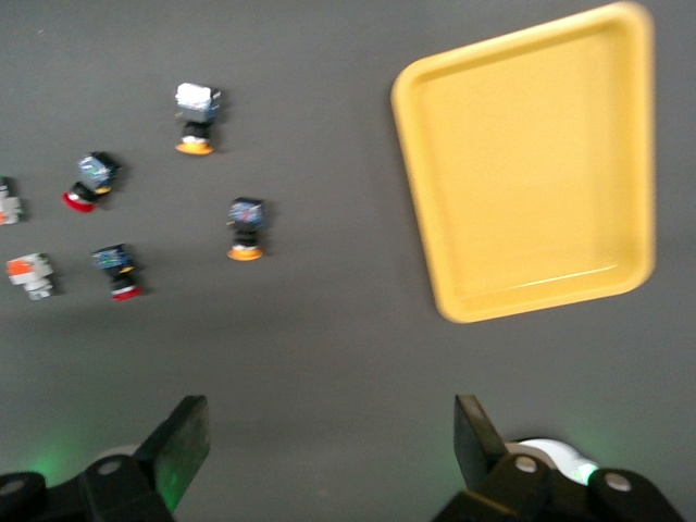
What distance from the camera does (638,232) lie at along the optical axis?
50.8 centimetres

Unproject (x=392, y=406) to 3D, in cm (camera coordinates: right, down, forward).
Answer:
(6.5, 22.8, 66.6)

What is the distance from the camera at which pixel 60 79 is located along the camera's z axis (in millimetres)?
516

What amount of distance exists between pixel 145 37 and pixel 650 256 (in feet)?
2.237

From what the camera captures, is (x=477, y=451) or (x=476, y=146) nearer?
(x=477, y=451)

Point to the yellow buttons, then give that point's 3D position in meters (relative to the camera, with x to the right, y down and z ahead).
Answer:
(197, 117), at (-0.182, -0.171, 0.496)

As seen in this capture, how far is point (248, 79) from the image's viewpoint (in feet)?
1.638

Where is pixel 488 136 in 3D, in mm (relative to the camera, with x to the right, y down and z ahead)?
(164, -150, 498)

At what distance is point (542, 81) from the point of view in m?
0.471

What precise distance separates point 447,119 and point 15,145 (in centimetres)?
56.1

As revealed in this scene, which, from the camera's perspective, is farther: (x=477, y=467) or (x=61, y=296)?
(x=61, y=296)

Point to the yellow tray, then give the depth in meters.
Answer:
(538, 163), 0.506 meters

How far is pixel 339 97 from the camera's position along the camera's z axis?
0.498 metres

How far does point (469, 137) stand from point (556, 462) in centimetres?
50.2

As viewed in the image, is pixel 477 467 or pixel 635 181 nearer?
pixel 477 467

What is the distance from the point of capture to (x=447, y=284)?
0.555m

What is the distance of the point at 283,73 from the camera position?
493 mm

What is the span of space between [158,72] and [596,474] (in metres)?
0.571

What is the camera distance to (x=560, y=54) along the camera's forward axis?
1.507 ft
